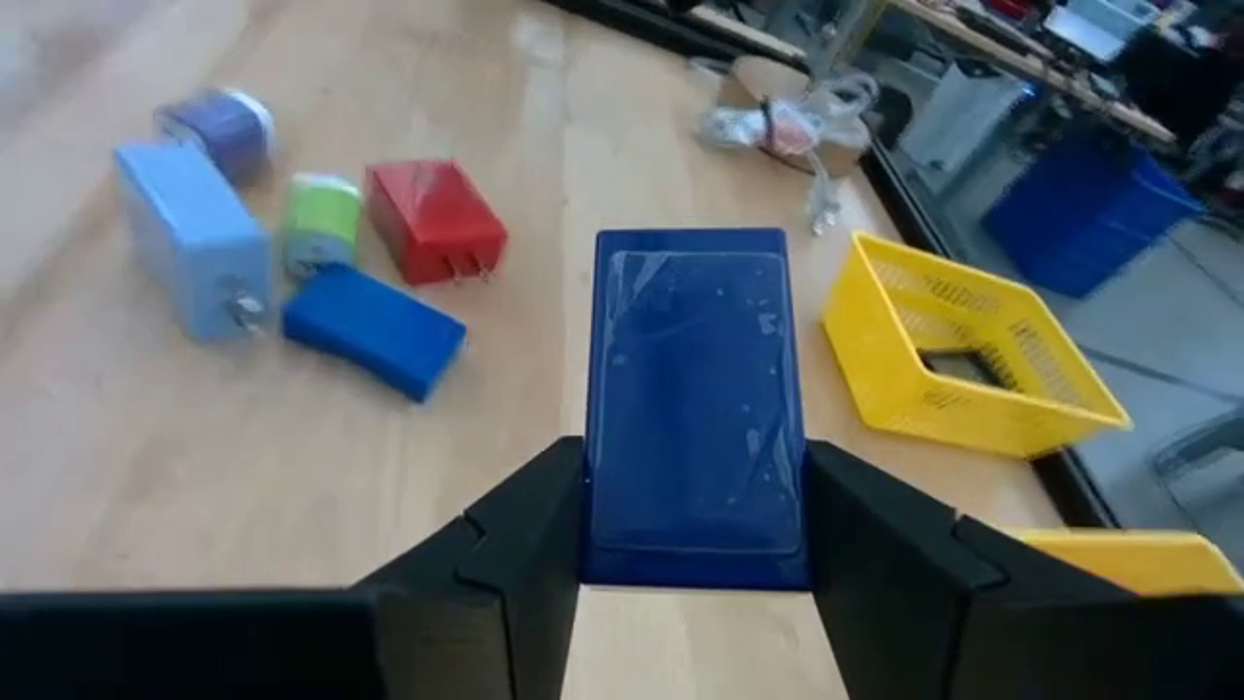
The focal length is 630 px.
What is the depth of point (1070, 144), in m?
2.73
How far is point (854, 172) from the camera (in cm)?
58.6
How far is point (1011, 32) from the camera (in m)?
2.27
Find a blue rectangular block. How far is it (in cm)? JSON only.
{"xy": [201, 240], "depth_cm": 20.3}
